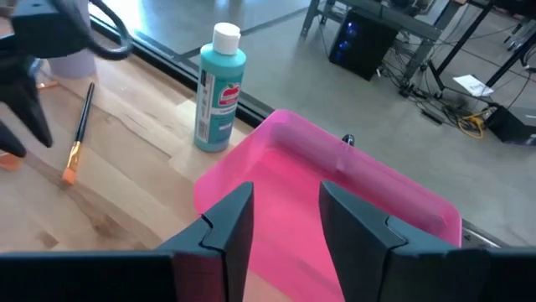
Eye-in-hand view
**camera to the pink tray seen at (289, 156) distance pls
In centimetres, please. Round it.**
Roughly 40 centimetres.

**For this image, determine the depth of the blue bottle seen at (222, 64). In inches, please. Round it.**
Close to 11 inches.

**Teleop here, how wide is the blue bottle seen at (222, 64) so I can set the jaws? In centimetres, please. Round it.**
About 5 centimetres.

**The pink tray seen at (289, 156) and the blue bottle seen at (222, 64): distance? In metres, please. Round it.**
The distance is about 0.17 metres.

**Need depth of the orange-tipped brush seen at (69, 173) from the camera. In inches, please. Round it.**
About 12 inches.

